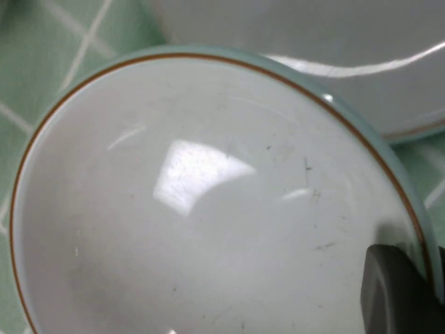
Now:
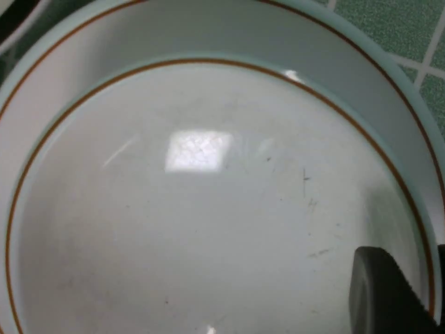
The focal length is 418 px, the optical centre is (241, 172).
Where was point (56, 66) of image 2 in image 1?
out of view
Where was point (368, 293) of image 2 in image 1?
on the gripper
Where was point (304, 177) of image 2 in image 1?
moved
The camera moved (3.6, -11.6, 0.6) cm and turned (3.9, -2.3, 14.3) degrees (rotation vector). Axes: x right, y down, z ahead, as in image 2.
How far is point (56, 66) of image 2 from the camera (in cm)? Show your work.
In image 1: out of view, so can't triangulate
Depth by eye ≈ 15.0 cm
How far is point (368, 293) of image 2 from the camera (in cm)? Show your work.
In image 1: it moves with the camera, so can't triangulate
Depth by eye ≈ 9.4 cm
